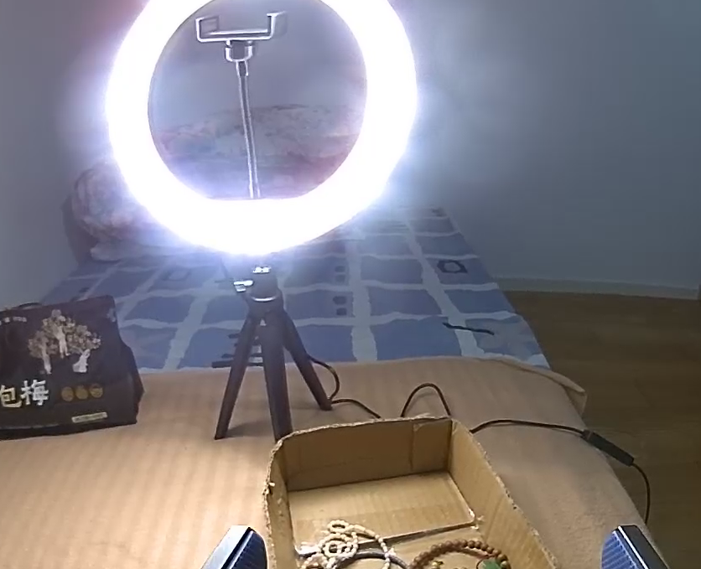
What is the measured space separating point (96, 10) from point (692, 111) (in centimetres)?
194.8

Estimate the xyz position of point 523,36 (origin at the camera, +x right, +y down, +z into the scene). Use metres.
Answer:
(0.517, -0.842, 1.493)

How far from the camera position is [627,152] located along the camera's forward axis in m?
1.61

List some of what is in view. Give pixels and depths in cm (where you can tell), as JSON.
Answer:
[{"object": "pale bead string", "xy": [344, 545]}, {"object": "tan blanket", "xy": [24, 507], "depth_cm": 42.0}, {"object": "black bag", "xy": [42, 364], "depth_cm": 52.5}, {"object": "glowing ring lamp", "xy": [265, 96]}, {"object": "shallow cardboard box", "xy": [528, 532], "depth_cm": 31.2}]

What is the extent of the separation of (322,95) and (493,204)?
4.650 feet

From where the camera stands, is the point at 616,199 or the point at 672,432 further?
the point at 616,199

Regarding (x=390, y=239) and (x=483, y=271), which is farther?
(x=390, y=239)

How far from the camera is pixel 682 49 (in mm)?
1440

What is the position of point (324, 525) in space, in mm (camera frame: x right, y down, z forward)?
(-26, 196, 393)

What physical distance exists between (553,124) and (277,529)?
161.6 centimetres

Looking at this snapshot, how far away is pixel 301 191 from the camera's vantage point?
416 millimetres

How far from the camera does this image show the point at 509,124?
63.25 inches

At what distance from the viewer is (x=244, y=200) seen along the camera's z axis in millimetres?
426

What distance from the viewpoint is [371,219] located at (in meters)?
1.44

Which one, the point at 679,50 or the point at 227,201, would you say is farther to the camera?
the point at 679,50

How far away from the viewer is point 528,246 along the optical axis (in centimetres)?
175.3

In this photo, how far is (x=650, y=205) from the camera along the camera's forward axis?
65.62 inches

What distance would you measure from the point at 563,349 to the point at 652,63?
1090 millimetres
